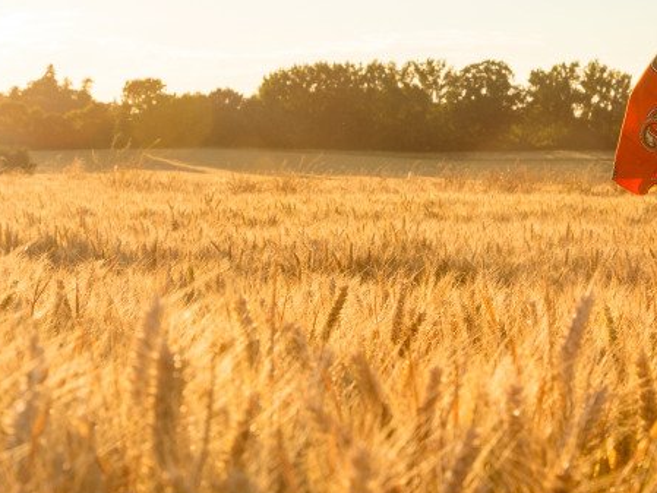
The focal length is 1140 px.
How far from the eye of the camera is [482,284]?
301cm

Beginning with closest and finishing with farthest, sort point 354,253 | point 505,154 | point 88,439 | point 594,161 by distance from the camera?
point 88,439
point 354,253
point 594,161
point 505,154

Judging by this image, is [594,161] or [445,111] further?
[445,111]

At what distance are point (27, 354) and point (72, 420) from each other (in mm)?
104

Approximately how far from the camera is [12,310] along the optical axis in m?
1.85

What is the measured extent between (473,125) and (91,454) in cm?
4730

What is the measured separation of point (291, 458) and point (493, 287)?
296cm

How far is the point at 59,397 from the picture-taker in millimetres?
1159

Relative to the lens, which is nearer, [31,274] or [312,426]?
[312,426]

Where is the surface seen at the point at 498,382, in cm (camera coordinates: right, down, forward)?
(20, 16, 133)

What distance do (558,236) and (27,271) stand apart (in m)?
4.24

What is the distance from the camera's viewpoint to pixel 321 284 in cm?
345

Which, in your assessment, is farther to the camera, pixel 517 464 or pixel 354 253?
pixel 354 253

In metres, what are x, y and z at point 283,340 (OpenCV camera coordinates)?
(-0.07, 0.14, 1.72)

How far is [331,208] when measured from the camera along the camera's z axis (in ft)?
32.5

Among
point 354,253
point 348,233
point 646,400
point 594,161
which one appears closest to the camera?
point 646,400

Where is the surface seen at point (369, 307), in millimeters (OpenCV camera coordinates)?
(95, 143, 2663)

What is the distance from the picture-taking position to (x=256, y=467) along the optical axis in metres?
1.06

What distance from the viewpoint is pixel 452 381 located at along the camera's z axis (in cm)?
155

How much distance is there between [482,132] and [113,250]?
142 ft

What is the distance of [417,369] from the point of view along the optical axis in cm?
159

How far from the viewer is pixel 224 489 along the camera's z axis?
3.30 ft

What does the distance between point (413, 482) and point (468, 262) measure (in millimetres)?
4358
